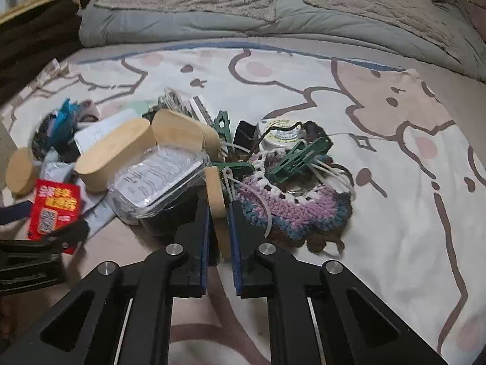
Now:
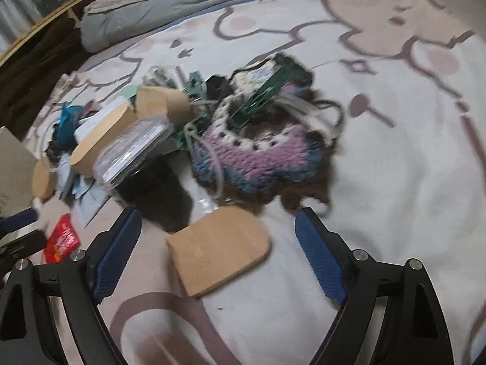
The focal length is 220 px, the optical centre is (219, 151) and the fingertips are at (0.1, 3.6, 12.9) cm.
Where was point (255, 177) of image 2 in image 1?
[297, 226]
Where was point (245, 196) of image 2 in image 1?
[289, 241]
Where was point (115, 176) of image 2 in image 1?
[153, 204]
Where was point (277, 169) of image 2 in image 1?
[313, 220]
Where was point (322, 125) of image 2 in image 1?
[347, 189]
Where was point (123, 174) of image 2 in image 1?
[162, 204]
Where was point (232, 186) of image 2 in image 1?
[281, 233]
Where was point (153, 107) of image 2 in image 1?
[181, 136]
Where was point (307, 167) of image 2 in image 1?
[334, 219]
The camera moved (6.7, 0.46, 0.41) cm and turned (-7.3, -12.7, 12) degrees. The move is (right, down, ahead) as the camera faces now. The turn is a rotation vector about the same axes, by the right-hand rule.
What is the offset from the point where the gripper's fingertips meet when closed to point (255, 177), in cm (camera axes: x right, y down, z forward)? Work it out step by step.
Same point in image 1: (297, 226)
Lens distortion: too large to triangulate
Depth: about 12.1 cm
Right of the camera = (x - centre x) * depth / focal length = (255 - 219) * 12.1 / 220 = 2.0 cm
Down from the camera = (y - centre y) * depth / focal length = (177 - 151) * 12.1 / 220 = 1.4 cm
Offset = (right, down, depth) - fingertips = (2.0, 1.4, 12.1) - (0.1, 3.6, 12.9) = (1.9, -2.2, -0.8) cm
Is that point where the fingertips would close? no
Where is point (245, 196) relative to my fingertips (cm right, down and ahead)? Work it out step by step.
Same point in image 1: (289, 241)
Lens distortion: large, but it has little effect on this depth
Without the rotation = (289, 241) rotated by (7.3, 12.7, -12) degrees = (360, 195)
Parallax in x = 360 - 245 = 115 px
Pixels from centre = 360 - 219 = 141 px
Depth = (focal length * move right - pixels from centre * move ahead) / parallax = (220 * 6.7 - 141 * 0.41) / 115 = (1474 - 57.81) / 115 = 1416.19 / 115 = 12.3 cm
Right of the camera = (x - centre x) * depth / focal length = (245 - 219) * 12.3 / 220 = 1.5 cm
Down from the camera = (y - centre y) * depth / focal length = (196 - 151) * 12.3 / 220 = 2.5 cm
Offset = (right, down, depth) - fingertips = (1.5, 2.5, 12.3) - (0.1, 3.6, 12.9) = (1.4, -1.1, -0.6) cm
Is that point where the fingertips would close? maybe
